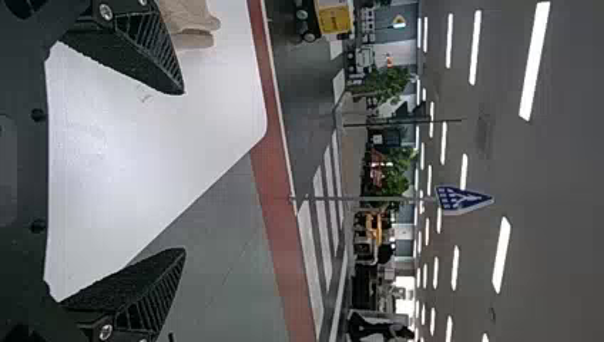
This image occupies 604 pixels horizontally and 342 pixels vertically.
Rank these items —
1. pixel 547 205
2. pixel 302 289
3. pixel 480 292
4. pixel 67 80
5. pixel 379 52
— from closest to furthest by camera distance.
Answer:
1. pixel 67 80
2. pixel 547 205
3. pixel 302 289
4. pixel 480 292
5. pixel 379 52

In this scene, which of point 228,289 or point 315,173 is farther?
point 315,173

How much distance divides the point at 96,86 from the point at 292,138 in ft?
11.375

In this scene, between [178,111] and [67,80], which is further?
[178,111]

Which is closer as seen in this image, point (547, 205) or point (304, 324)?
point (547, 205)

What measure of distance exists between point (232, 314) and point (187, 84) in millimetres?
2244

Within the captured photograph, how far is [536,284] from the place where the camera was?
3.503 meters

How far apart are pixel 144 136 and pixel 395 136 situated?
13749 mm

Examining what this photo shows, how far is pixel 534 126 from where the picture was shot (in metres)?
3.458

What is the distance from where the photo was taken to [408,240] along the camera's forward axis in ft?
47.121

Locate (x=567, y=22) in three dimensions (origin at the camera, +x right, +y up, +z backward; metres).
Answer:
(2.381, 1.347, -2.802)

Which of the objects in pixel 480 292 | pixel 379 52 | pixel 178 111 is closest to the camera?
pixel 178 111

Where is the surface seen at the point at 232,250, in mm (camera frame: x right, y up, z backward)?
(-543, -592, -2276)

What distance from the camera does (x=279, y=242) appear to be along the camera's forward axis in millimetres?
3228

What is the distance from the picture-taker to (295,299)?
12.059 ft

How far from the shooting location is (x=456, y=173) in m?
7.266

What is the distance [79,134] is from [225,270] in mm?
2102

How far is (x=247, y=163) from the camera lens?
2.528 meters

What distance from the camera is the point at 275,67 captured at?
3.193m

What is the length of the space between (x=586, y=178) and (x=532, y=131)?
1093 millimetres

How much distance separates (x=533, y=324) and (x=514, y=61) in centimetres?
324.1

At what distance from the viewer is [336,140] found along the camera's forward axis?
21.601ft

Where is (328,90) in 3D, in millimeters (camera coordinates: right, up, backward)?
(418, 1524, -5953)
